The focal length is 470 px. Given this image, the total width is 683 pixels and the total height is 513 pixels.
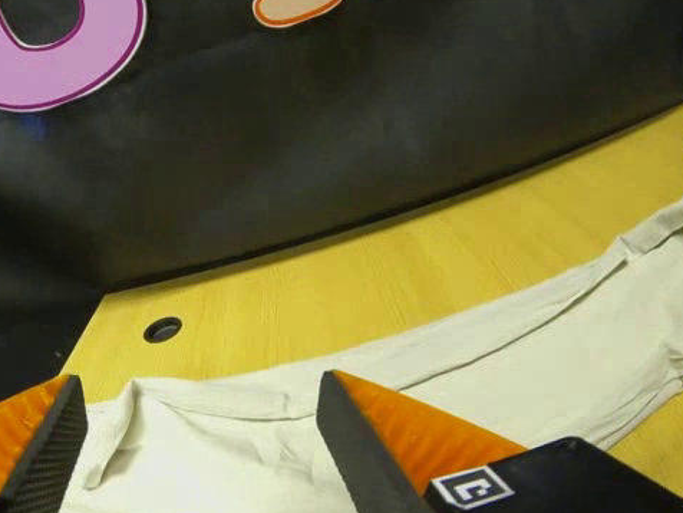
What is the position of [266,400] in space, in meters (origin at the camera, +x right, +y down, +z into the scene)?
(-0.058, 0.145, 0.386)

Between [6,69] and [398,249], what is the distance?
1.731ft

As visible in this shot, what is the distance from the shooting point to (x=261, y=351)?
1.541ft

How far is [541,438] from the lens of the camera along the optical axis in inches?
11.14

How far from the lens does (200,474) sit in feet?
1.062

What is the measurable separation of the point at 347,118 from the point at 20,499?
535 mm

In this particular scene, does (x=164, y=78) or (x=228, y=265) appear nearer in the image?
(x=164, y=78)

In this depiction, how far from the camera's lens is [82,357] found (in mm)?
519

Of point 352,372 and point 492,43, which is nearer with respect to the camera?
point 352,372

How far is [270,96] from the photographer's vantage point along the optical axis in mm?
492

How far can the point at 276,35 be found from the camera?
1.479ft

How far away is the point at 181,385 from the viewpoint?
391 millimetres

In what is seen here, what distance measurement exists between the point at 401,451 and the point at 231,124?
1.554 feet

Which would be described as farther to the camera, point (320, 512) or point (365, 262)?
point (365, 262)

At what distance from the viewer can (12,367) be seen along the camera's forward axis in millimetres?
575

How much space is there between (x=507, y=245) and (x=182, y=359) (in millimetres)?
396

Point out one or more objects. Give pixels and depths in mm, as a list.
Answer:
- trousers (544,362): 346 mm

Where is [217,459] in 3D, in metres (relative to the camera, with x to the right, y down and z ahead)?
(-0.087, 0.192, 0.337)
